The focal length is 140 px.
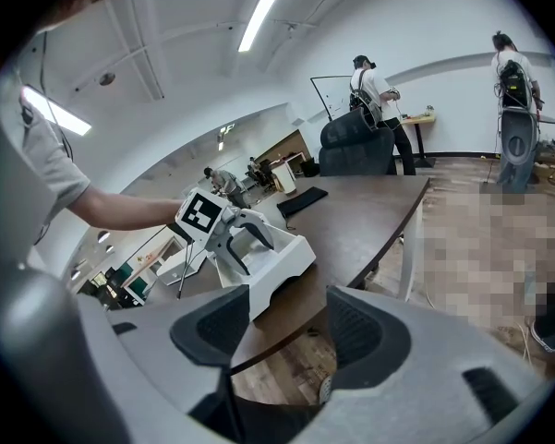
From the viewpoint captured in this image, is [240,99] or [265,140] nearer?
[240,99]

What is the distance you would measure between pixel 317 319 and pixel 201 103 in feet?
12.467

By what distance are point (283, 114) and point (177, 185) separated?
3690 mm

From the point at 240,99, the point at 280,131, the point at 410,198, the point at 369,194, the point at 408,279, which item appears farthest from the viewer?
the point at 280,131

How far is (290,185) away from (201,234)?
0.587m

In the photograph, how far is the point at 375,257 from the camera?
8.18 inches

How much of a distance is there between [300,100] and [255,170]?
7.898ft

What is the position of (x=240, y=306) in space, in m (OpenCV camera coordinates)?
(-0.025, 0.056, 0.083)

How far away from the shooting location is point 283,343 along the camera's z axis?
0.576ft

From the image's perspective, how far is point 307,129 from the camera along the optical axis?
3.311m

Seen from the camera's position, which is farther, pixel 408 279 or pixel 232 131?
pixel 232 131

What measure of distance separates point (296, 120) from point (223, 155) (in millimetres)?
2445

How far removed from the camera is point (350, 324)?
6.3 cm

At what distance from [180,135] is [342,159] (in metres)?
3.196

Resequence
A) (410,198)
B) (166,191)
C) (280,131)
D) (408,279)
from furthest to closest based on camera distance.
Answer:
1. (280,131)
2. (166,191)
3. (408,279)
4. (410,198)

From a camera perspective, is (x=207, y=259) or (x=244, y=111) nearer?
(x=207, y=259)

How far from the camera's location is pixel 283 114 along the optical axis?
134.50 inches

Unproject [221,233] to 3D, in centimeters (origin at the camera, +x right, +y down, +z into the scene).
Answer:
(-10.8, 2.1, 25.8)

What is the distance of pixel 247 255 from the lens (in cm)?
36.6

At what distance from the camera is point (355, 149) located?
0.598m

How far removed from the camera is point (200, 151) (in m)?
3.675

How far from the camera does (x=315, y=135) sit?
3.232 metres

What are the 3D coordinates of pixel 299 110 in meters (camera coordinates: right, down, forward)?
(0.551, -2.943, 3.037)
